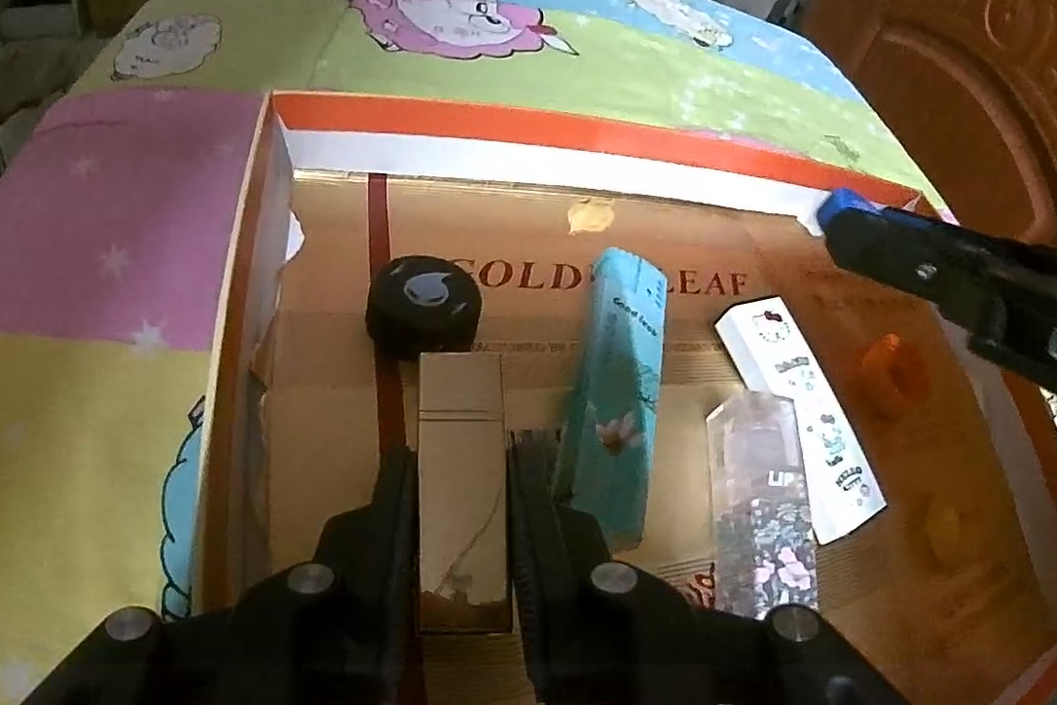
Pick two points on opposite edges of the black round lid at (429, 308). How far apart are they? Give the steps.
Real span ≈ 3.0 cm
Endpoints: (365, 308), (482, 308)
Apparent span = 482 − 365 = 117 px
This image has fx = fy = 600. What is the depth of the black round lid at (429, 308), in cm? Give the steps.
Depth = focal length × real span ÷ apparent span = 600 × 3.0 ÷ 117 = 15.4 cm
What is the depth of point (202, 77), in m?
0.226
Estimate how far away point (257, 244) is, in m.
0.149
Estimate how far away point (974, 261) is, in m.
0.109
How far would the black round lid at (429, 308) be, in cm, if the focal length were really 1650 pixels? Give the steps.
Depth = focal length × real span ÷ apparent span = 1650 × 3.0 ÷ 117 = 42.3 cm
